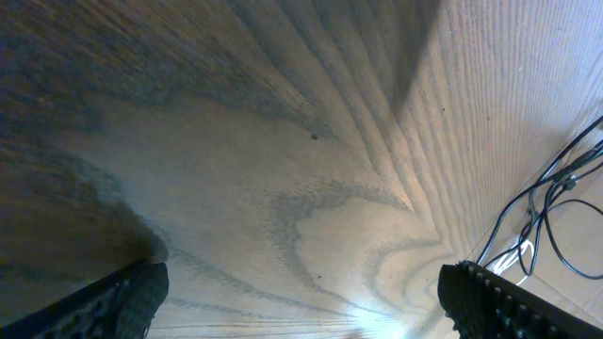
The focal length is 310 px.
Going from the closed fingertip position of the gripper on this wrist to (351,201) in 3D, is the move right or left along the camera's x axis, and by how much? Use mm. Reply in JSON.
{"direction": "right", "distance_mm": 24}

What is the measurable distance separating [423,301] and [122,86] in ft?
1.37

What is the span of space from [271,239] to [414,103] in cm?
8.1

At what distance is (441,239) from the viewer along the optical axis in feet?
0.88

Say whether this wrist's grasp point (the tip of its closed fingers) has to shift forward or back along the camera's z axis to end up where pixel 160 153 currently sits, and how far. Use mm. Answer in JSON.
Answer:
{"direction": "back", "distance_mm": 19}

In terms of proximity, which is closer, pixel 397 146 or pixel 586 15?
pixel 397 146

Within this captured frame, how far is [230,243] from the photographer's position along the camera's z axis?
4.34 inches

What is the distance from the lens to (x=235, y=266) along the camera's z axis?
0.12 meters

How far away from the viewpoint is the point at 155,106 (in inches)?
2.72

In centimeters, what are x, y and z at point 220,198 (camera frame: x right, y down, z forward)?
(-2.6, 0.9, 9.6)

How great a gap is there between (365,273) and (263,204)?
0.415ft

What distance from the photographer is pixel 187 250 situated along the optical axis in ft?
0.33

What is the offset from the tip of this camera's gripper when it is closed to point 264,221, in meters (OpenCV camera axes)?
(-0.014, -0.014, 0.019)

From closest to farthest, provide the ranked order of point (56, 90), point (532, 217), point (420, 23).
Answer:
1. point (56, 90)
2. point (420, 23)
3. point (532, 217)

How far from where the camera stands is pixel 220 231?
10.4 centimetres

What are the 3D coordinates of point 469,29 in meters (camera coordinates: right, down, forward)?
(0.066, -0.056, 0.120)

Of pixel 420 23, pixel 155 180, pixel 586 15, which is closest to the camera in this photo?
pixel 155 180

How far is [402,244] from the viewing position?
0.22 meters

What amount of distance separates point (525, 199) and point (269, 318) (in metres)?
0.38

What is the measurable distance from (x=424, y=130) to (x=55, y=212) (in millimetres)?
139

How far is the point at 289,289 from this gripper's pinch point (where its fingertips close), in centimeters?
6.8

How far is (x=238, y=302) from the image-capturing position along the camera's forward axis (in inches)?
5.35

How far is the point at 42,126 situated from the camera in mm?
59

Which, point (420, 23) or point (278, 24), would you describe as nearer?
point (278, 24)

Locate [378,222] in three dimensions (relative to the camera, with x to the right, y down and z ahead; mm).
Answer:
(42, 30, 173)

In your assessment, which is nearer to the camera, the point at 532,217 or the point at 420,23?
the point at 420,23

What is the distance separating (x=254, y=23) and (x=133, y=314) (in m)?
0.08
